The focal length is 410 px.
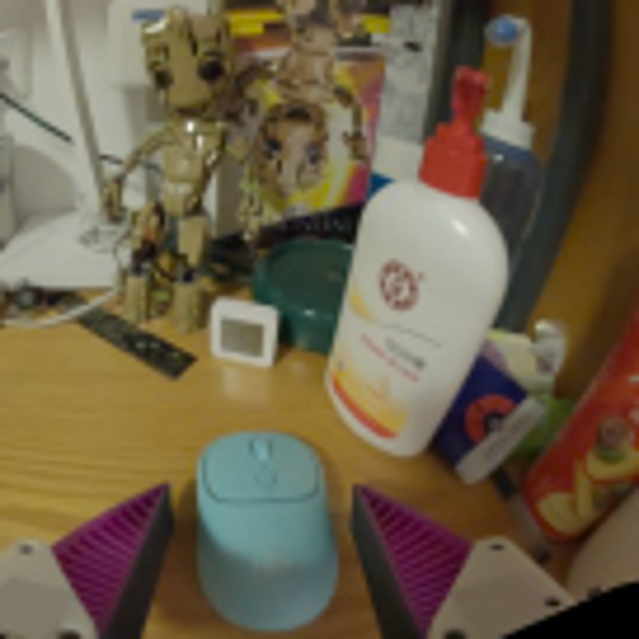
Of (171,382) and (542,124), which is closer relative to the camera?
(171,382)

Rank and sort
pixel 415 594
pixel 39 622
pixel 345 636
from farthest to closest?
pixel 345 636 > pixel 415 594 > pixel 39 622

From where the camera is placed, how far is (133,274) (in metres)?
0.278

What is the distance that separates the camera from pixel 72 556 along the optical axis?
89 millimetres

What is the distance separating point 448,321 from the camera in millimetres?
172

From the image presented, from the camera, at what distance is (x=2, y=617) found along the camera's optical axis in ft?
0.169

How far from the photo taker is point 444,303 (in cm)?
16.9

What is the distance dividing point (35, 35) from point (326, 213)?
361 millimetres

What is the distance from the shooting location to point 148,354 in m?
0.268

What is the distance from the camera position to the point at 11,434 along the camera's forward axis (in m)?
0.192

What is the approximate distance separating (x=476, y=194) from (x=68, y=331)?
0.947ft

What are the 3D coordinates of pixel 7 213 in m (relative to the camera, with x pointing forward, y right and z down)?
(0.309, -0.302, -0.110)

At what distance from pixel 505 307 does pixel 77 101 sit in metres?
0.399

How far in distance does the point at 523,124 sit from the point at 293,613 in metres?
0.327

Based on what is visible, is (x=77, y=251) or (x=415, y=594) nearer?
(x=415, y=594)

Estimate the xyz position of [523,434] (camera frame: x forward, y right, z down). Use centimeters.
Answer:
(22.5, 13.0, 6.9)

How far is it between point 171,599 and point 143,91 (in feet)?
1.363

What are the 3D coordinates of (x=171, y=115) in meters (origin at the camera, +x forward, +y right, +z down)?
(0.267, -0.105, -0.155)

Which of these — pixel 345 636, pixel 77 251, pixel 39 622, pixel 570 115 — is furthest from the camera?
pixel 77 251

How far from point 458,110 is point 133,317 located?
25.8cm

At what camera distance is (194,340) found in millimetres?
289

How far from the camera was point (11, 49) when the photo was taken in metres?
0.254

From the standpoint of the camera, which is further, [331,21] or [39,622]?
[331,21]
